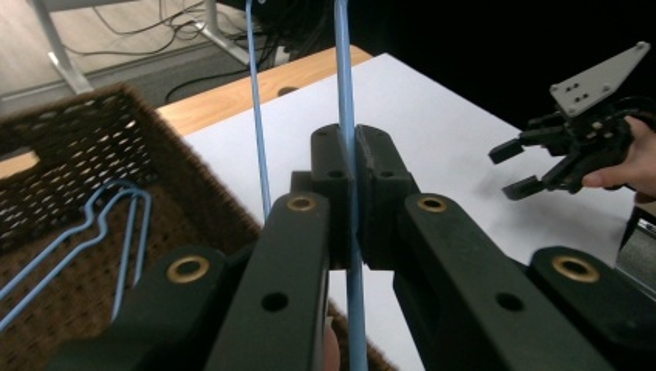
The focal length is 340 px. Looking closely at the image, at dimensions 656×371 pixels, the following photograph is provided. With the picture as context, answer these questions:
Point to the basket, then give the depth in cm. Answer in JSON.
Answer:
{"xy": [70, 155], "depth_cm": 30.6}

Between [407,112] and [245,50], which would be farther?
[245,50]

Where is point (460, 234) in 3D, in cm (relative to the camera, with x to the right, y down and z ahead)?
(2.8, 1.0, 7.0)

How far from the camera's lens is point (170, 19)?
2.014m

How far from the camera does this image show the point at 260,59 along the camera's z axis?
73.74 inches

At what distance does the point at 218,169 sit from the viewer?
1.369 feet

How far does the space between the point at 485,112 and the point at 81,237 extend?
62.7 centimetres

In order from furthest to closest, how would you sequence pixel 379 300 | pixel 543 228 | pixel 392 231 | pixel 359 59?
pixel 359 59
pixel 543 228
pixel 379 300
pixel 392 231

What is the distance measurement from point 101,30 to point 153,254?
2068mm

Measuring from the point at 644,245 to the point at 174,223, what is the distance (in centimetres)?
174.9

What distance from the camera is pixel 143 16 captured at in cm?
201.6

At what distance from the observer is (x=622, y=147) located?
0.340 m

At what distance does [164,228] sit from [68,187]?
95 mm

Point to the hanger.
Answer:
[345,93]

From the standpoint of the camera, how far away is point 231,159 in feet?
1.410

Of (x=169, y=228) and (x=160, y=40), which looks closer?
(x=169, y=228)

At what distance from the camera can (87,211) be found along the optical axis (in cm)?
31.2

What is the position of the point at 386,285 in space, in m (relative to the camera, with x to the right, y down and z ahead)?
(0.060, 0.103, 0.347)

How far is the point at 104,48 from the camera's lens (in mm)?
1715
